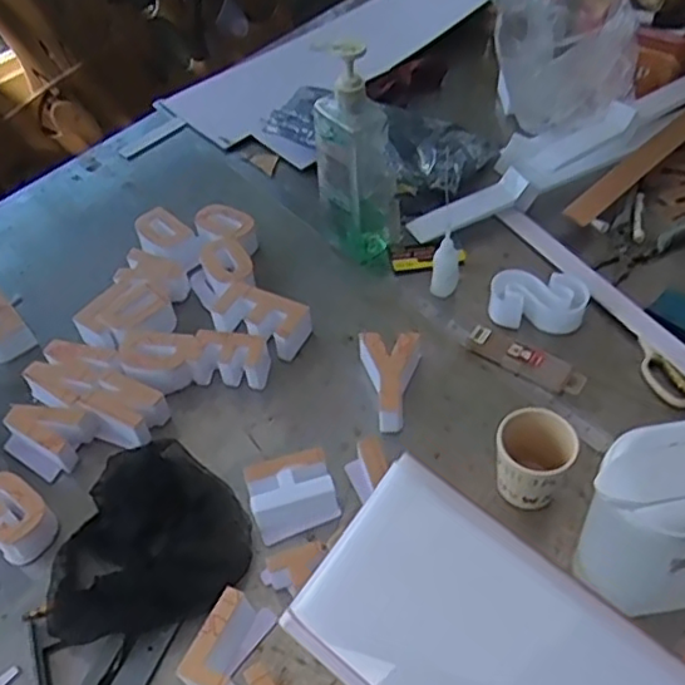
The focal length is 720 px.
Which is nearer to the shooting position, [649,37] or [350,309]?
[350,309]

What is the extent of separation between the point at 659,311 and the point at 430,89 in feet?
2.136

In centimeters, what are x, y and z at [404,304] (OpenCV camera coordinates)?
(8.0, -4.9, 93.1)

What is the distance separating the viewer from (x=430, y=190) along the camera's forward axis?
104.5 centimetres

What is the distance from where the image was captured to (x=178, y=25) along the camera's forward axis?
2188 mm

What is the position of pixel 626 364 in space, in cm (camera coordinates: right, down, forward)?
(33.4, 2.6, 84.8)

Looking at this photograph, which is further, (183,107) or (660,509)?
(183,107)

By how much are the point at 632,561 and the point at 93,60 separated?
1.892m

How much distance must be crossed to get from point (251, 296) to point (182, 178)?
1.183ft

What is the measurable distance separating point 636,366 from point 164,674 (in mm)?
602

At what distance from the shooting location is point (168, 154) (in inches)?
47.37

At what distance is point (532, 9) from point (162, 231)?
2.078ft

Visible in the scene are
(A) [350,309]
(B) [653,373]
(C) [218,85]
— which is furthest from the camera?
(C) [218,85]

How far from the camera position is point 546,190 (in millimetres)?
1003

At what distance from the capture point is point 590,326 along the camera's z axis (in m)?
0.896

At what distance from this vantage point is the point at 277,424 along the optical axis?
82.1 centimetres

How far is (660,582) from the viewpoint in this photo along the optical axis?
1.941 ft

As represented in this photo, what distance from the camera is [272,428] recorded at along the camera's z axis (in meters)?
0.816

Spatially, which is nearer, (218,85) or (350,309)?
(350,309)

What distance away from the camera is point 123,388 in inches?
31.88

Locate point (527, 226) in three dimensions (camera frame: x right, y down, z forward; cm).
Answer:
(25.7, -16.1, 99.9)

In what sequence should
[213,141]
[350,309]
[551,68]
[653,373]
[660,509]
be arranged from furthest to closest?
[213,141] > [551,68] > [350,309] > [653,373] > [660,509]

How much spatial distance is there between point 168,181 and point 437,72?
0.525 m
